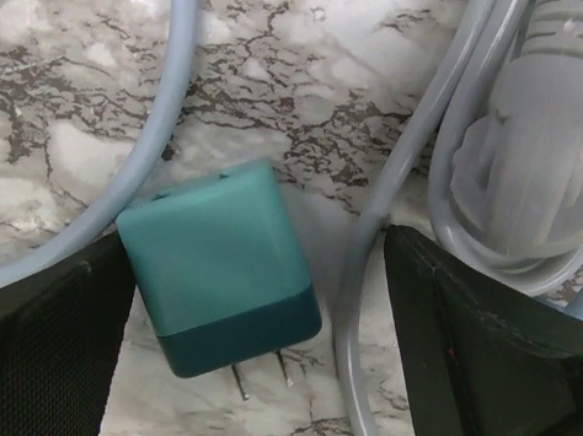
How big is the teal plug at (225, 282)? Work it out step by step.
Physical size: about 4.6 cm
Edge pixels: (189, 182), (252, 357)
Apparent size = sqrt((252 - 189)^2 + (357 - 182)^2) = 186 px
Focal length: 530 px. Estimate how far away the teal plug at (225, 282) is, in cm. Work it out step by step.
Depth = focal length * physical size / apparent size = 530 * 4.6 / 186 = 13.1 cm
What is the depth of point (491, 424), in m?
0.077
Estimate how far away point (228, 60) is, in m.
0.145
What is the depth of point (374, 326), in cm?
16.2
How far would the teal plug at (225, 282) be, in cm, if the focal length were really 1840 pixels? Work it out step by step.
Depth = focal length * physical size / apparent size = 1840 * 4.6 / 186 = 45.5 cm
